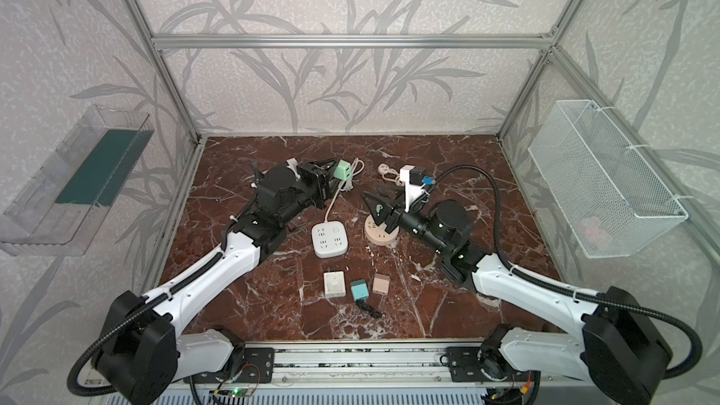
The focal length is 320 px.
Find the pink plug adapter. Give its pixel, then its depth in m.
(381, 284), 0.857 m
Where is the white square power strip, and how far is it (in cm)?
(330, 238), 93.5 cm
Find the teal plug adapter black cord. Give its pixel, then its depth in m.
(359, 288), 0.854 m
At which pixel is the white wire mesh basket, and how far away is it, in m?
(622, 215), 0.622 m
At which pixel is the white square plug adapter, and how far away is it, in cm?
(334, 283), 85.3 cm
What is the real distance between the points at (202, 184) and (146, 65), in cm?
40.4
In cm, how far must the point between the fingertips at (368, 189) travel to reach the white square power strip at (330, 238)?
26.5
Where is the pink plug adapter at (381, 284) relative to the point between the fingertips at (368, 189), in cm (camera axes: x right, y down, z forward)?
4.7, 26.3, 11.5
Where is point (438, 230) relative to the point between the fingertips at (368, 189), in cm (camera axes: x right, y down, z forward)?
11.7, 6.7, -13.8
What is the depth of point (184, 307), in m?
0.441
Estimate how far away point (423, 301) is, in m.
0.855
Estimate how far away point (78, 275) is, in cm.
72.3
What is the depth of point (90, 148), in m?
0.754
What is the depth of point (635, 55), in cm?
73.7
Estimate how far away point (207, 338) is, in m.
0.592
